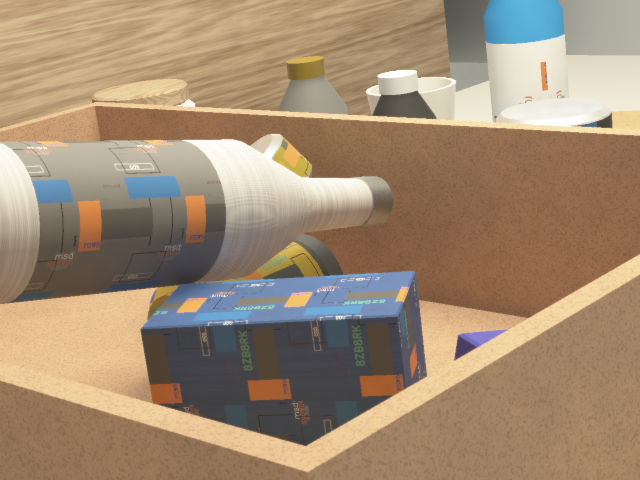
| nearer the camera, the box at x=286, y=350 or point x=14, y=458 | point x=14, y=458 |
| d(the bottle at x=158, y=214, the box at x=286, y=350) (cm) | 9 |
| nearest pick (point x=597, y=330, the bottle at x=158, y=214) | point x=597, y=330 |
| point x=270, y=335 range from camera (cm) | 63 |
| point x=319, y=32 or point x=228, y=383 farther away | point x=319, y=32 |
| point x=563, y=325 camera depth (cm) | 48 |
| lens-to-point x=594, y=307 distance (cm) | 49 |
| distance between point x=228, y=383 and point x=563, y=325 (cm) | 21 |
